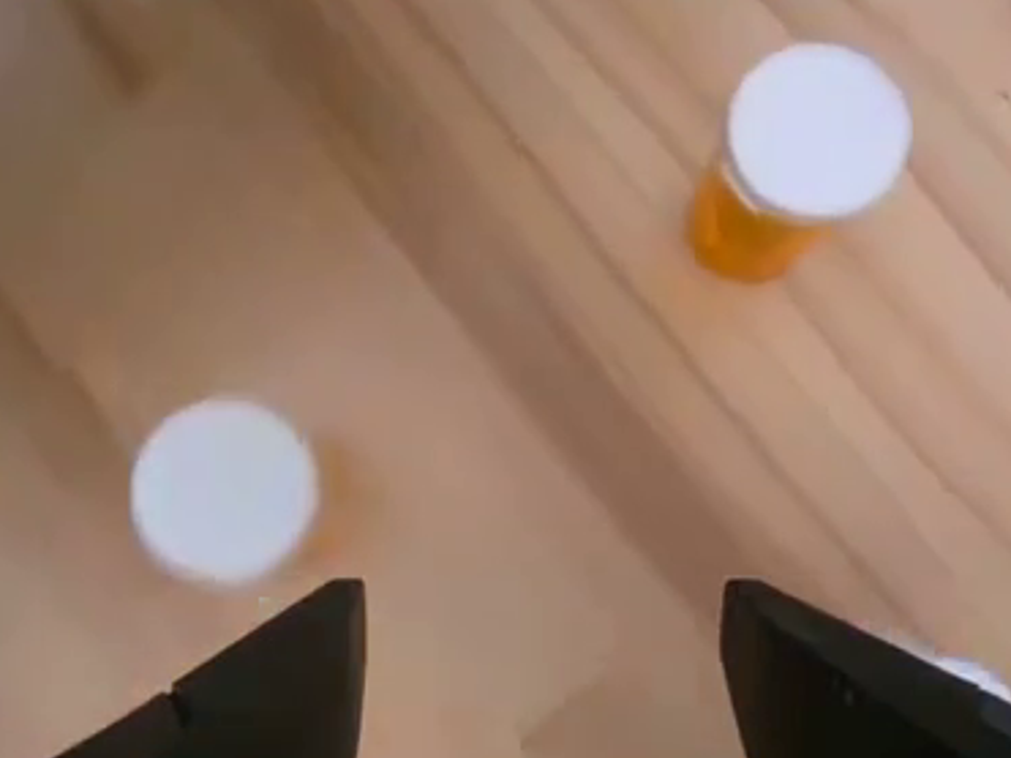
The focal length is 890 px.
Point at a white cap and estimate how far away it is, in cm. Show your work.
Pixel: (818, 129)
Endpoints: (728, 133), (911, 133)
Span in the image = 911 − 728 = 183 px
Actual span ≈ 4.5 cm
Distance from the camera = focal length × actual span ÷ span in the image = 890 × 4.5 ÷ 183 = 21.9 cm
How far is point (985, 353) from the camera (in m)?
0.280
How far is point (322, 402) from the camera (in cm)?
28.3
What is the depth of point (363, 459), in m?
0.281
